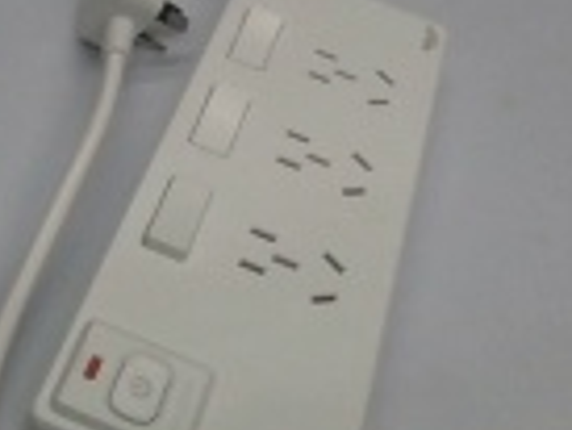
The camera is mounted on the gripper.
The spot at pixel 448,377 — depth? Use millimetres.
309 mm from the camera.
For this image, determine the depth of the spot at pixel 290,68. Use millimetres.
It's 332 mm away.
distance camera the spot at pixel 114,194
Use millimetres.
The spot at pixel 114,194 sits about 309 mm away.
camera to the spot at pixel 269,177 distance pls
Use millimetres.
Depth: 301 mm.
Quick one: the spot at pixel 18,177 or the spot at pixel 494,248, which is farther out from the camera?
The farther one is the spot at pixel 494,248.
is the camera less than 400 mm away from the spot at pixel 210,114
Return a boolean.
True
